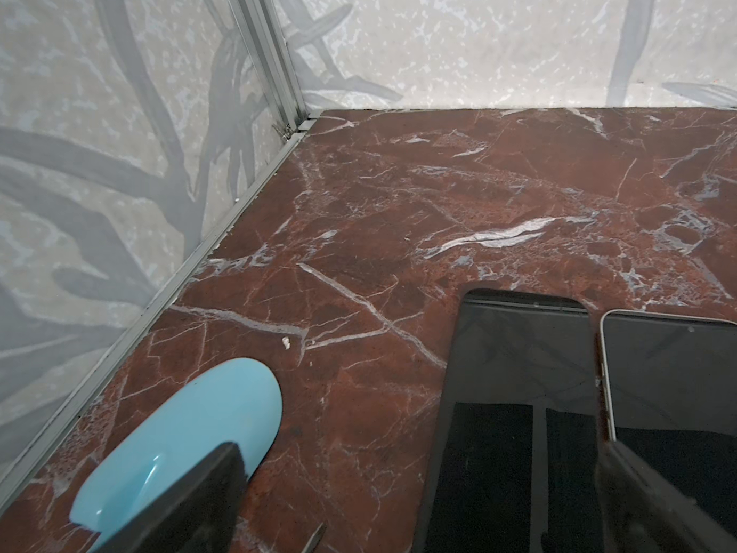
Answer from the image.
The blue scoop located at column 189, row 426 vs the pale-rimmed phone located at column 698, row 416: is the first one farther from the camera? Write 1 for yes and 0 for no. 1
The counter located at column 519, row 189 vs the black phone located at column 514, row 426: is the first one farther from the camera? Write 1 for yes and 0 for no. 1
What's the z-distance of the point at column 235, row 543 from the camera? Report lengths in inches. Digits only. 6.6
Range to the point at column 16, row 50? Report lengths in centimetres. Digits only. 25.3
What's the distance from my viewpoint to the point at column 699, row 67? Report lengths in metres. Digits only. 0.302
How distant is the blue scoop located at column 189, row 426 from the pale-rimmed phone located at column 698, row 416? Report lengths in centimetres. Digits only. 23.7
